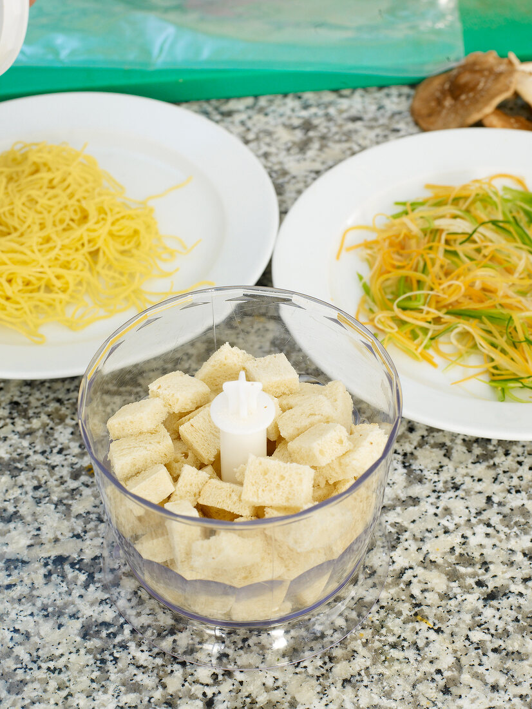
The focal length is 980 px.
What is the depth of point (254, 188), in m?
0.663
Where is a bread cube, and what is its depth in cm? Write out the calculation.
Pixel: (227, 552)
Edges: (191, 555), (265, 546)
Apparent span = sqrt((265 - 191)^2 + (555 - 546)^2) = 75 px
Physical span ≈ 2.9 cm
Depth = focal length * physical span / apparent span = 980 * 2.9 / 75 = 37.9 cm
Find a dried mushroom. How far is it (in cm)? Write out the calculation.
Pixel: (465, 92)
Edges: (413, 118), (514, 66)
Apparent span = sqrt((514 - 413)^2 + (118 - 66)^2) = 114 px
Physical span ≈ 8.8 cm
Depth = focal length * physical span / apparent span = 980 * 8.8 / 114 = 75.6 cm
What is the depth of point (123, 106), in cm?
76.0
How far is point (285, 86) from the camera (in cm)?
83.6
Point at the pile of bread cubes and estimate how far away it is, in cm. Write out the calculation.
Pixel: (268, 483)
Edges: (111, 445), (385, 440)
Apparent span = sqrt((385 - 111)^2 + (445 - 440)^2) = 274 px
Physical span ≈ 12.1 cm
Depth = focal length * physical span / apparent span = 980 * 12.1 / 274 = 43.3 cm
